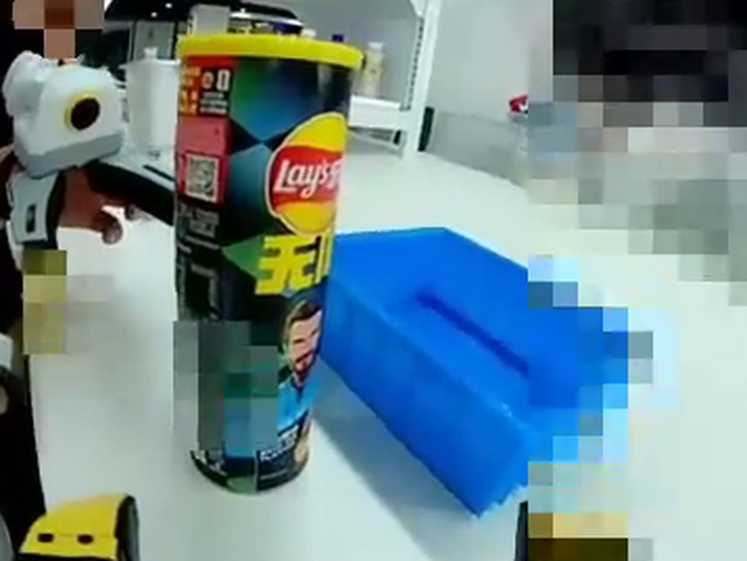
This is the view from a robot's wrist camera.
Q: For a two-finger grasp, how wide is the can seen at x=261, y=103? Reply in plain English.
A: Measured across, the can seen at x=261, y=103 comes to 2.2 inches.
